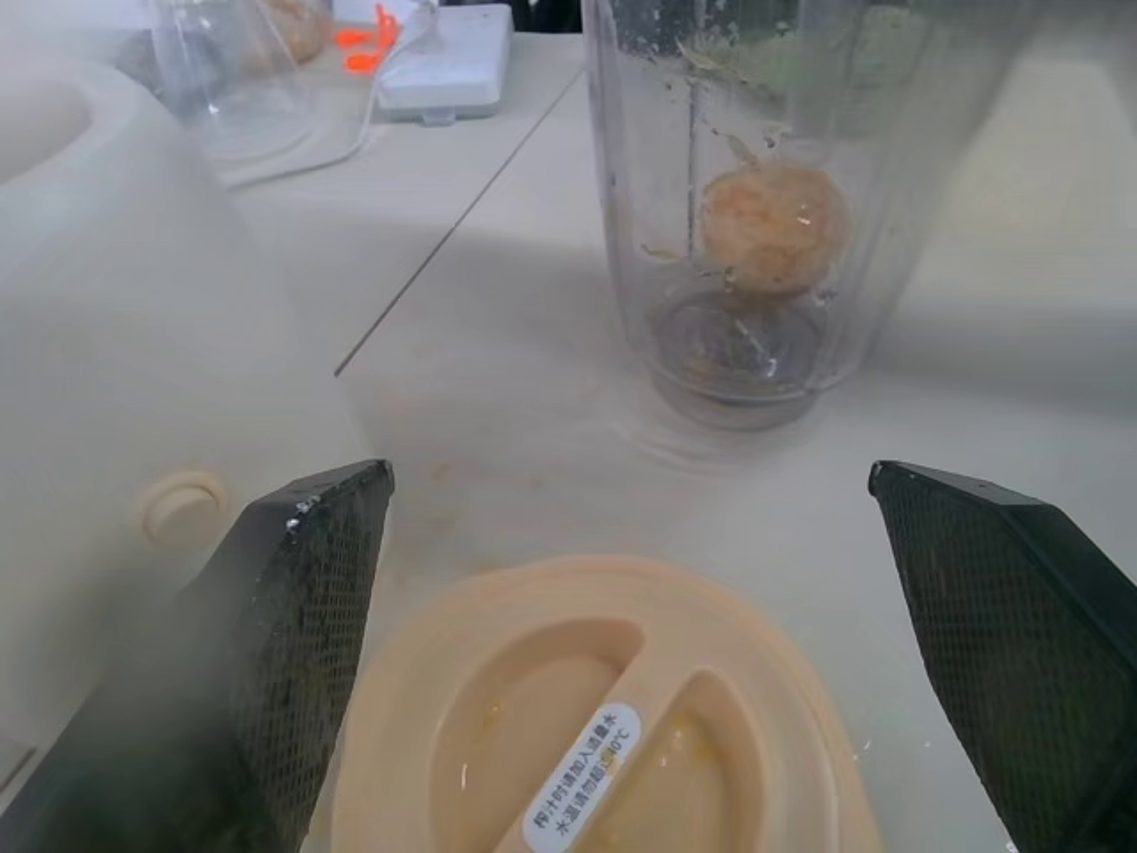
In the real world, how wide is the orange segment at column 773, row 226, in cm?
4.1 cm.
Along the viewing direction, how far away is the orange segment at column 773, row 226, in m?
0.200 m.
